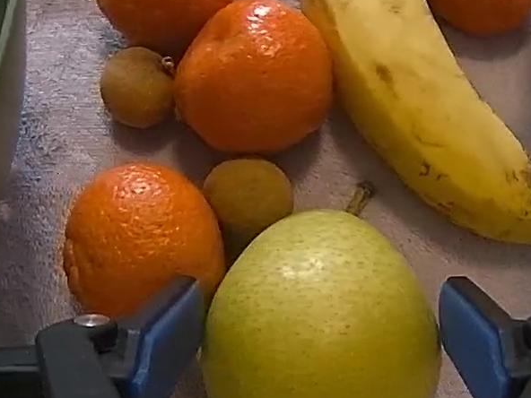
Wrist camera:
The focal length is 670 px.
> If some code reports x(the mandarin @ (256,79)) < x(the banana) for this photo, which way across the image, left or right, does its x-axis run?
Right.
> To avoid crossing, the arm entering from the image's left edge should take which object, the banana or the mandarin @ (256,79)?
The mandarin.
